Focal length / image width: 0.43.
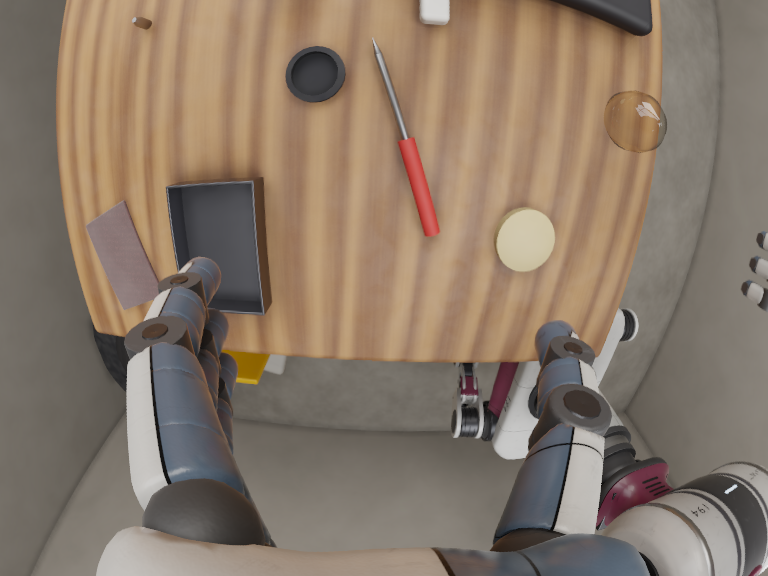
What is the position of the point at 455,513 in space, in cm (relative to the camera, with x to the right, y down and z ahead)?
(29.4, 92.8, 113.3)

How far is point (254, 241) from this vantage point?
30.0cm

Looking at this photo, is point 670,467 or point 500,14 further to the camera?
point 670,467

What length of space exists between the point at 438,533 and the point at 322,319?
1183mm

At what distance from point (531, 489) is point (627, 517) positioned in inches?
17.54

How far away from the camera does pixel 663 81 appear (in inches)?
32.75

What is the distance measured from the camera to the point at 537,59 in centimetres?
25.1

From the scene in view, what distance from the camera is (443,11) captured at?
22.0 cm

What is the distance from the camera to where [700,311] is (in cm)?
110.4

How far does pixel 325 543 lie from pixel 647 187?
1.395 m

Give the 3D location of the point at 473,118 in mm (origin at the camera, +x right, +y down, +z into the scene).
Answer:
(85, -161, 281)

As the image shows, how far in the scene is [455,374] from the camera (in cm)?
140.2

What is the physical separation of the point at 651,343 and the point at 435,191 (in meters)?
1.803

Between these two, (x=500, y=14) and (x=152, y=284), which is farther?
(x=152, y=284)

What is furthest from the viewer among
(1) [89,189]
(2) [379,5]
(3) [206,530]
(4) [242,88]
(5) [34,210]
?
(5) [34,210]

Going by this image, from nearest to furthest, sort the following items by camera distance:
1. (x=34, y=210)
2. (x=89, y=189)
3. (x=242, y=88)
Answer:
(x=242, y=88) → (x=89, y=189) → (x=34, y=210)

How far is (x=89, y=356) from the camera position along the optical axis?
1153 millimetres

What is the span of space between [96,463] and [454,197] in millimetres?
1918

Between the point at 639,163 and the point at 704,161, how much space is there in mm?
1443

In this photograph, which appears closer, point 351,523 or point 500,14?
point 500,14

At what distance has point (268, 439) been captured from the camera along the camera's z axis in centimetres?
143.6

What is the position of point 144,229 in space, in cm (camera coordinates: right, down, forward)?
(-28.3, -6.9, 31.9)

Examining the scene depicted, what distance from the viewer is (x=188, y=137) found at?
279 mm
